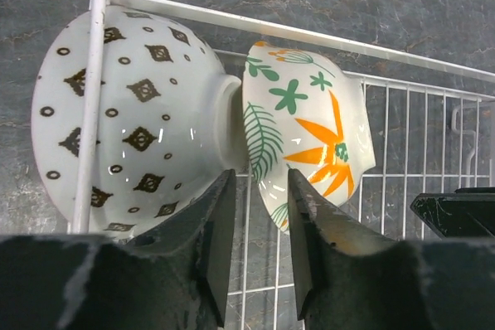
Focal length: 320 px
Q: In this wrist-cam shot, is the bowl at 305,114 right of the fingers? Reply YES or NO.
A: YES
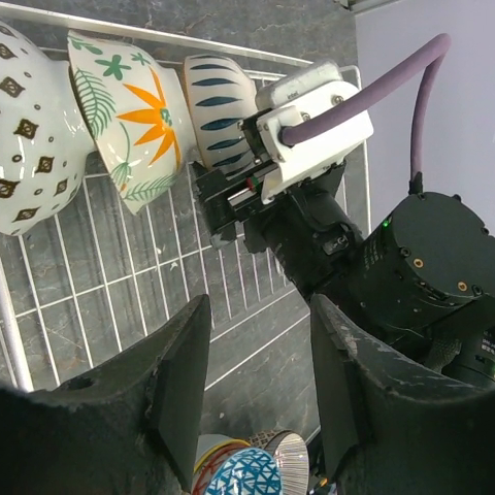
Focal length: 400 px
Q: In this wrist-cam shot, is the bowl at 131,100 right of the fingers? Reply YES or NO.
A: NO
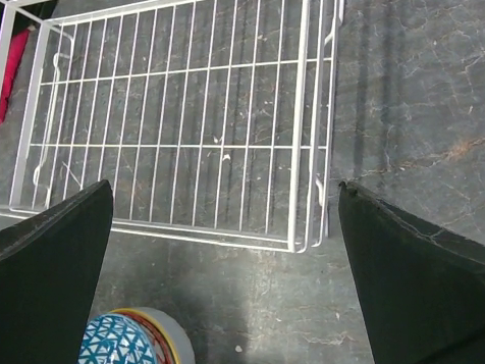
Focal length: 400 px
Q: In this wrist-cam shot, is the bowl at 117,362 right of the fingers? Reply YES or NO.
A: NO
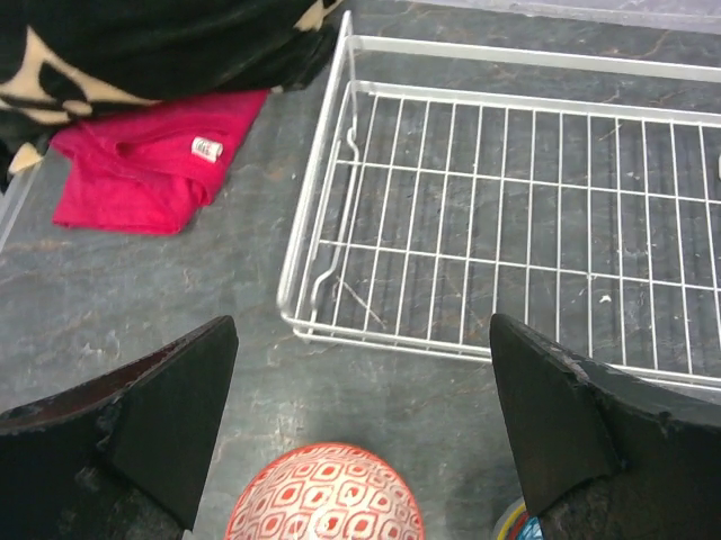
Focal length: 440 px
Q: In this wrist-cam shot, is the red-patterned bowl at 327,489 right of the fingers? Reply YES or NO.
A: NO
